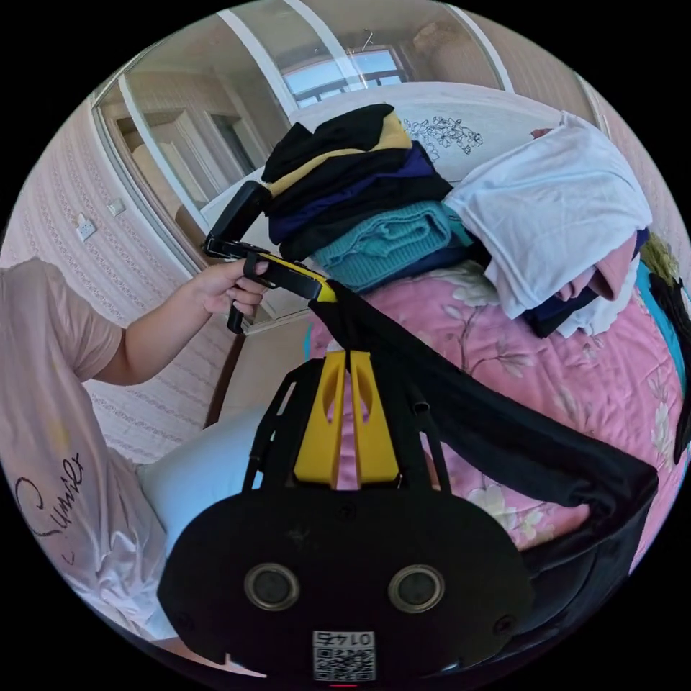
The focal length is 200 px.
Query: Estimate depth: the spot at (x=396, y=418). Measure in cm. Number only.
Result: 7.6
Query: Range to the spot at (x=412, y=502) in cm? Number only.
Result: 4.4
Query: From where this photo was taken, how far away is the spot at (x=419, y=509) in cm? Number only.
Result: 4.2
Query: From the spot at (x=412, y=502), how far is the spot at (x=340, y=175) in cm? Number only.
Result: 31.6
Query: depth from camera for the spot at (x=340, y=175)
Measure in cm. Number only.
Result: 20.3
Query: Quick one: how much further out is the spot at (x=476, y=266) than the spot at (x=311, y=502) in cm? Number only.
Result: 21.7
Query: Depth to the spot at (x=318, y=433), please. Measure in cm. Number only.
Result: 7.1
